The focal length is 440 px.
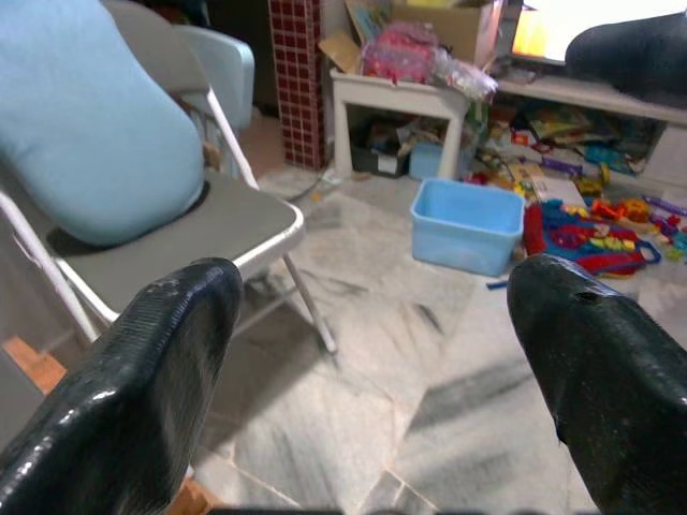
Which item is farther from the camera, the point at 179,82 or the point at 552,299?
the point at 179,82

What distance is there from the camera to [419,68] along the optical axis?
1.442 metres

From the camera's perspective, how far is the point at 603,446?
0.069 meters

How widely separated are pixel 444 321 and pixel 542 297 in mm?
1140

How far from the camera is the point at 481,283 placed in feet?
4.272

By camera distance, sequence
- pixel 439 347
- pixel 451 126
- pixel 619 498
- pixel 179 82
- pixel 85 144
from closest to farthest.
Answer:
1. pixel 619 498
2. pixel 85 144
3. pixel 179 82
4. pixel 439 347
5. pixel 451 126

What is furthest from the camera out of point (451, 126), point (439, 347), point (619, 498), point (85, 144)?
point (451, 126)

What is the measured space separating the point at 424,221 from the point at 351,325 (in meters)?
0.378

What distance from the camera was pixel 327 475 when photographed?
2.878 ft

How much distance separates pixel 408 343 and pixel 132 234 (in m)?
0.697

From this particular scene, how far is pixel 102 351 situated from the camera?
6.1 centimetres

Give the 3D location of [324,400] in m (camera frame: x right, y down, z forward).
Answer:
(-0.049, 0.333, 1.007)

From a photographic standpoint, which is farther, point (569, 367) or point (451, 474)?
point (451, 474)

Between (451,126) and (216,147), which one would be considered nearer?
(216,147)

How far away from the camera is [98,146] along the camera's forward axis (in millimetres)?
739

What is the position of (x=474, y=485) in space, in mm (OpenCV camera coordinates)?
(253, 451, 854)

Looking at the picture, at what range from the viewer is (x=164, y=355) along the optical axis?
63 millimetres

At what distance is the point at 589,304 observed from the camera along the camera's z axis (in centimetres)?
7.4

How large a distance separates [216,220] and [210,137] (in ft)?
0.947

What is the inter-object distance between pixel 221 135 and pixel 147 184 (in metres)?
0.244

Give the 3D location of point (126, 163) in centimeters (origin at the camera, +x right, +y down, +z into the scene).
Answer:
(-38.8, -16.3, 77.2)

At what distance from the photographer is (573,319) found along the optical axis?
0.076m

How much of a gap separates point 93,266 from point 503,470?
0.864 m
